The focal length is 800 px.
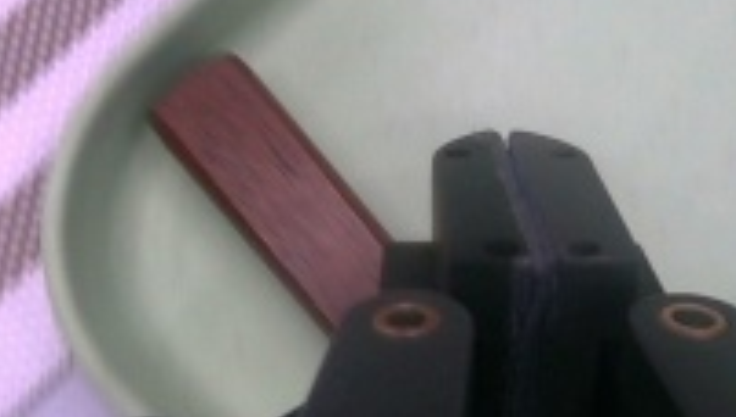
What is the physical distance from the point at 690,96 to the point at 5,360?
0.109 metres

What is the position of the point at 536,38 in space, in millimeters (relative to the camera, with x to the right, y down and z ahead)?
(26, -26, 122)

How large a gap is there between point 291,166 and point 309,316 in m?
0.022

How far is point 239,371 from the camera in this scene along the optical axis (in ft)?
0.374

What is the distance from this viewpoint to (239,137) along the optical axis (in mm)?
117

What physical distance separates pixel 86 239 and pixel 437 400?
6.6cm

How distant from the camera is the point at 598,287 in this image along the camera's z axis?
0.266 ft

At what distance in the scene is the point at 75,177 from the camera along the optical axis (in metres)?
0.114

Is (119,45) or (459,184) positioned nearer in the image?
(459,184)

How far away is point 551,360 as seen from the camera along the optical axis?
0.083m

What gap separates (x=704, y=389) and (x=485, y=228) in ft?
0.103

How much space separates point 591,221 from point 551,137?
25 millimetres

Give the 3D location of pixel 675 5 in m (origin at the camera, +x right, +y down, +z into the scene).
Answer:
(0.048, -0.031, 0.121)

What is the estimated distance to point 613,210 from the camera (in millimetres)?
91

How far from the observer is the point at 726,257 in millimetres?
111

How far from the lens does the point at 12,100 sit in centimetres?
13.1

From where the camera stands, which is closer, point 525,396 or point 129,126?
point 525,396

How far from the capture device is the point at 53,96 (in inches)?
5.13

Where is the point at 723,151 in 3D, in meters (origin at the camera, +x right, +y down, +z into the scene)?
(0.053, -0.009, 0.115)

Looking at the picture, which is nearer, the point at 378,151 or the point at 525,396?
the point at 525,396

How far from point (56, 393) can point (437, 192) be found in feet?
0.210
